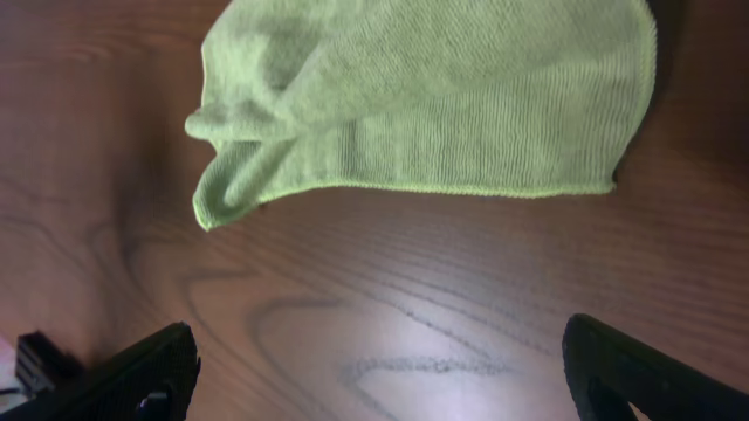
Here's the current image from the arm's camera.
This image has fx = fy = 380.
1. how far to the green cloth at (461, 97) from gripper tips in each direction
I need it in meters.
right 0.046; up 0.042; forward 0.129
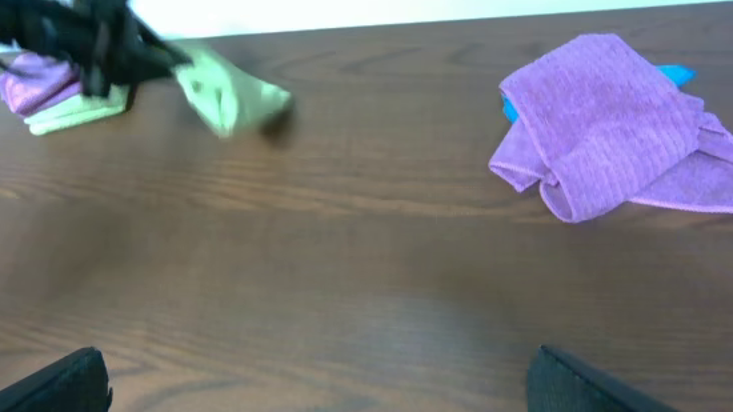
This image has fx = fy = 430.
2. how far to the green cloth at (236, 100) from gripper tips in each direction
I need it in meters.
left 0.078; up 0.003; forward 0.378
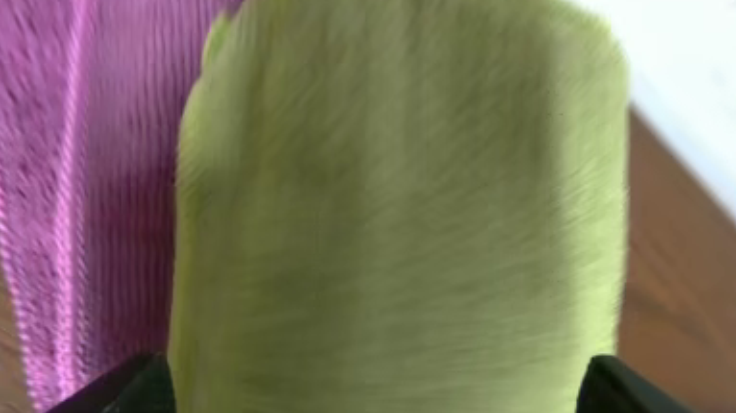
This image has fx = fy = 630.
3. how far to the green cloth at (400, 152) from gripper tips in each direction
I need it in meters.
right 0.008; up 0.005; forward 0.073
